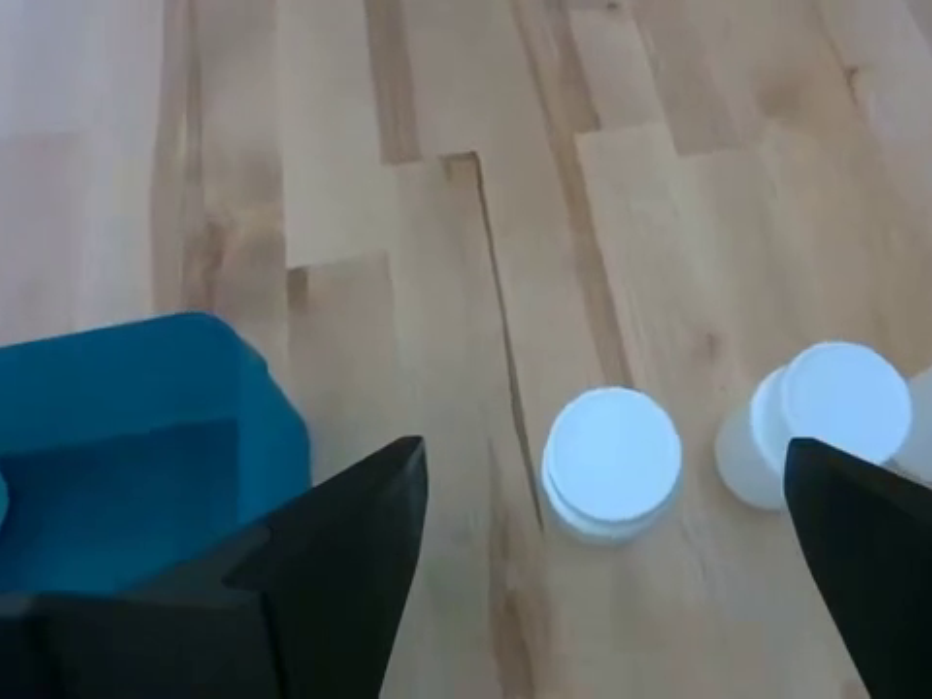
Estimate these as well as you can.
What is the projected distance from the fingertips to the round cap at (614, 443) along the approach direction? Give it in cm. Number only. 5.7
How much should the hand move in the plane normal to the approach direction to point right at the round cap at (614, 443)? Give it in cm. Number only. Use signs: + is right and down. 0.6, 2.6
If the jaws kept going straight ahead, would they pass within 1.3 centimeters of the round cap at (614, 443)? No
